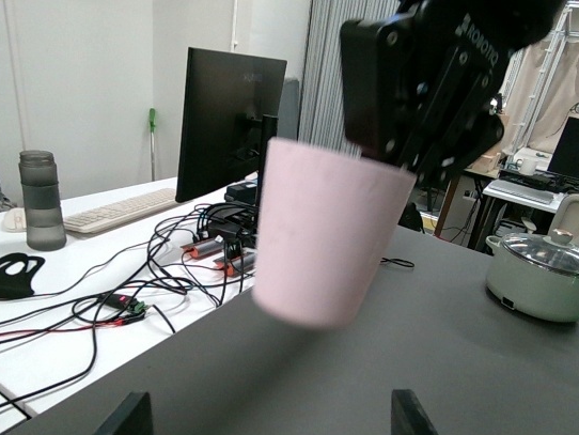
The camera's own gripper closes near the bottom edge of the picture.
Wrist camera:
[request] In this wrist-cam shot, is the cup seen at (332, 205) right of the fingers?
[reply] yes
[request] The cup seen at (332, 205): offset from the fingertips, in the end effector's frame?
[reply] 2.6 cm right, 8.5 cm up, 4.4 cm forward
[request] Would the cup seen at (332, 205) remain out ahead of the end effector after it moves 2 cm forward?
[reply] yes
